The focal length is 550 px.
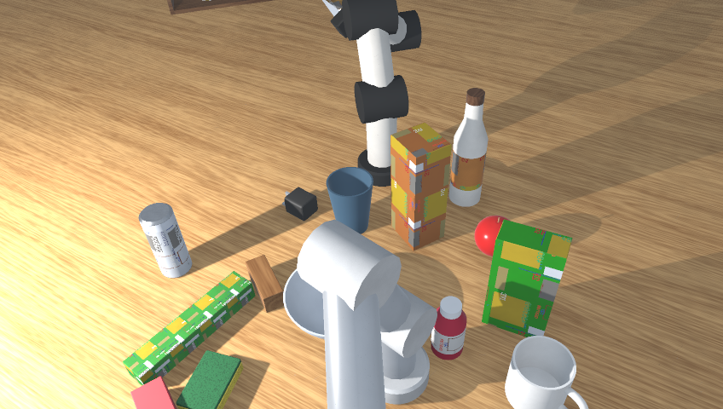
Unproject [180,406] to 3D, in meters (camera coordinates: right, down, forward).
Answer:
(-0.248, 0.277, 0.758)

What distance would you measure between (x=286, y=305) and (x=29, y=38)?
4.636 ft

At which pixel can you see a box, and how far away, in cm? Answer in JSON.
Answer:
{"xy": [419, 184], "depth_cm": 87.8}

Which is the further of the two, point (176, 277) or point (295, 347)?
point (176, 277)

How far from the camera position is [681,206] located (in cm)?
103.1

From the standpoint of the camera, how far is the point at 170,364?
81.2 cm

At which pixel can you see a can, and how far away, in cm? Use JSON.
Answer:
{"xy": [165, 239], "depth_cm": 88.9}

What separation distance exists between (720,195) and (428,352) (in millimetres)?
666

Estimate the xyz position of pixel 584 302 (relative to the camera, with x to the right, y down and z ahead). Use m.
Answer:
(0.354, 0.155, 0.880)

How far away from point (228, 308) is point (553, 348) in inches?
19.12

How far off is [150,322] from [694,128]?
3.837ft

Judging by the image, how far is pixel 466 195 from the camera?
3.401 feet

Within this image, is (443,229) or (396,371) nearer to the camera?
(396,371)

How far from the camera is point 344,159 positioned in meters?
1.18

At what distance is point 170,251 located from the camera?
2.981ft

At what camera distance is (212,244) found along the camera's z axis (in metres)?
1.01

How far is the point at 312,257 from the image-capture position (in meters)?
0.54

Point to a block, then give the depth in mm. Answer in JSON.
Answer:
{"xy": [265, 283], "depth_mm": 889}

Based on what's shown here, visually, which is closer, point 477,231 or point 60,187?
point 477,231

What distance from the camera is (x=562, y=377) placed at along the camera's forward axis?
75.9cm
